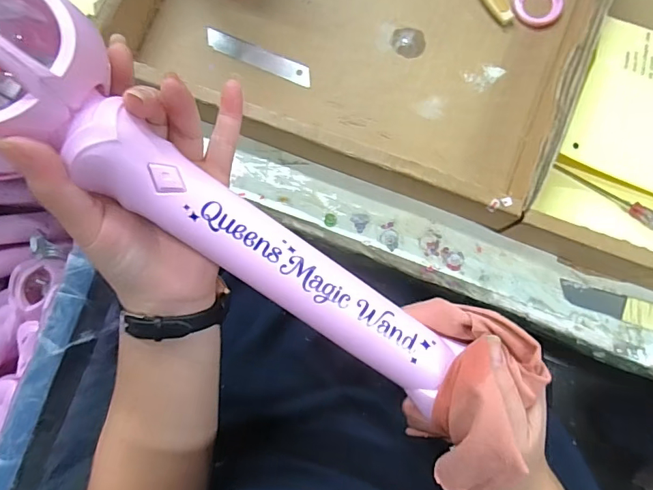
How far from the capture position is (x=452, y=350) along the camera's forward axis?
0.873 feet

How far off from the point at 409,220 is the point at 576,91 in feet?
0.48

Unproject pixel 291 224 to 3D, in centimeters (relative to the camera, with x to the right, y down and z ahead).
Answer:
(-2.9, -1.6, 37.8)

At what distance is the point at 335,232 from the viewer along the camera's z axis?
0.38 meters

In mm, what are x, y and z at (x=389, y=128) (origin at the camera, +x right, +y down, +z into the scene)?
(50, -93, 375)

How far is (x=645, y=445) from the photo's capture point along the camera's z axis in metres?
0.96

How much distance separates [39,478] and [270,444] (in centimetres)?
19.9

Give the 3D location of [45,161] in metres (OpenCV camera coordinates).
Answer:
(-0.125, -0.037, 0.208)

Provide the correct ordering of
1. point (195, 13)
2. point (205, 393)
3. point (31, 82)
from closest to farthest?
point (31, 82) < point (205, 393) < point (195, 13)

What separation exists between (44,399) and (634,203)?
474mm

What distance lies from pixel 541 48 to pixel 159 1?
0.32 meters

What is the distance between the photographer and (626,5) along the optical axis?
0.39 m

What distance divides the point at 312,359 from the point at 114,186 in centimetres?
24.7

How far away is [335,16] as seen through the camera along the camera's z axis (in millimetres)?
398

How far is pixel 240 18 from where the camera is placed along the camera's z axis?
15.92 inches

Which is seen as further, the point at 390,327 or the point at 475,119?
the point at 475,119

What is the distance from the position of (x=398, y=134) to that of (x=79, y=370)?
0.33 meters

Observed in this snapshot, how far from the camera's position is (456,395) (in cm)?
24.8

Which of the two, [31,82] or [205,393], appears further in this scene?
[205,393]

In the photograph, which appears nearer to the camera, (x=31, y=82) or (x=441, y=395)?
(x=31, y=82)

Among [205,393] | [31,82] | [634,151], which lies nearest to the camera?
[31,82]

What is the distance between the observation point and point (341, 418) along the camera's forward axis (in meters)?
0.40

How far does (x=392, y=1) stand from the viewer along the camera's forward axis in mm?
391
